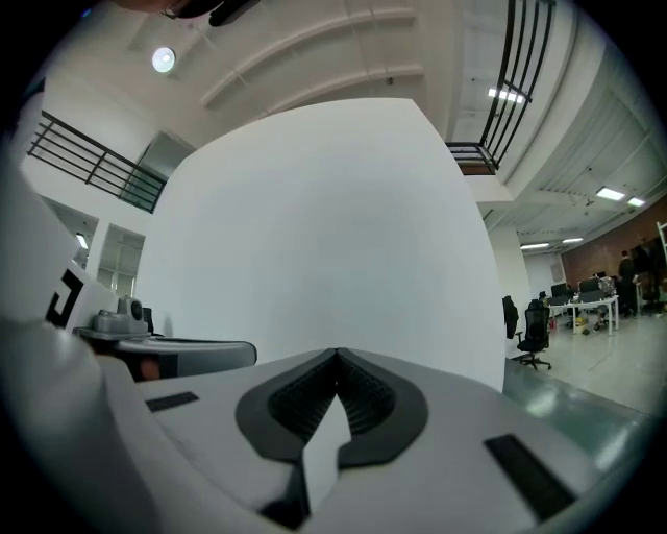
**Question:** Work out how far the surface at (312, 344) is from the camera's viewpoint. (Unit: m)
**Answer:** ~0.400 m

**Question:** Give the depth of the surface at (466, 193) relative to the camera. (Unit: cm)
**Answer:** ~34.3 cm

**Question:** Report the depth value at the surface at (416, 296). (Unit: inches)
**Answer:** ~13.4 in

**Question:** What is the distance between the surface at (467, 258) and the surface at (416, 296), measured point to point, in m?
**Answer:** ~0.164 m

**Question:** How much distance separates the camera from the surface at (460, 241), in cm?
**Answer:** ~32.9 cm

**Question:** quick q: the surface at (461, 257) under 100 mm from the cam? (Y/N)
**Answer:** N

